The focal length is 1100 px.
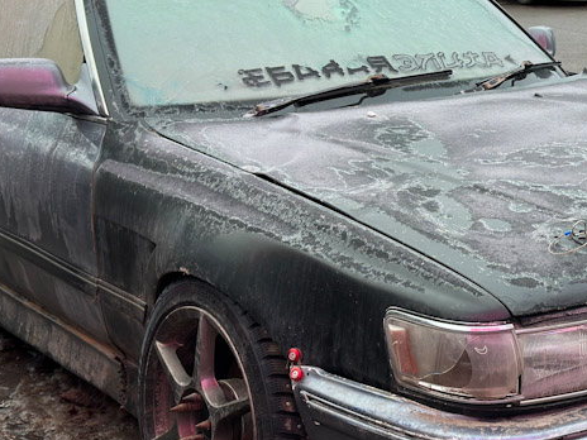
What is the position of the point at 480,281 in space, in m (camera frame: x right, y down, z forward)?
(0.34, 0.11, 2.00)

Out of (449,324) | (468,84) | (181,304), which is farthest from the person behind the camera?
(468,84)

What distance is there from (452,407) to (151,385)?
3.28ft

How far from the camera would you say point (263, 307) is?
234 cm

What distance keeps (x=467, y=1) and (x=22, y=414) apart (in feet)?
6.51

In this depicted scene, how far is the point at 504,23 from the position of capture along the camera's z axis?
3759 millimetres

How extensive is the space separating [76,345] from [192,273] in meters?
0.91

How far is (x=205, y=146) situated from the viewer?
274 centimetres

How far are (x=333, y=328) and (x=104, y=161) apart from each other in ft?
3.34

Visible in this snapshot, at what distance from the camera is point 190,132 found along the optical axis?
112 inches

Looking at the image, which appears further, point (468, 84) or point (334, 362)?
point (468, 84)

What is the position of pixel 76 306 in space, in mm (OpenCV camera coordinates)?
(-612, 244, 3235)

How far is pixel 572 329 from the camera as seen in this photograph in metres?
1.98

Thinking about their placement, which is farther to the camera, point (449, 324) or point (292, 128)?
point (292, 128)

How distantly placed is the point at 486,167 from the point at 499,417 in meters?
0.72

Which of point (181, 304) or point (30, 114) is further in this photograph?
point (30, 114)

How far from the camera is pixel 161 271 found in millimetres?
2695

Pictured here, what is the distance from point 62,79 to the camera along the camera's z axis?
2996mm

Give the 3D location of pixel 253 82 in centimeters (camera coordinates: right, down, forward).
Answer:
(-11, -38, 308)

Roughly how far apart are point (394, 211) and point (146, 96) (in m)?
1.00

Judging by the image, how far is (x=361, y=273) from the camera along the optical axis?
2.13 m

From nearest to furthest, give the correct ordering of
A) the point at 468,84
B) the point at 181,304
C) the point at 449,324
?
the point at 449,324 → the point at 181,304 → the point at 468,84

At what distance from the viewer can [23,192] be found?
3345mm
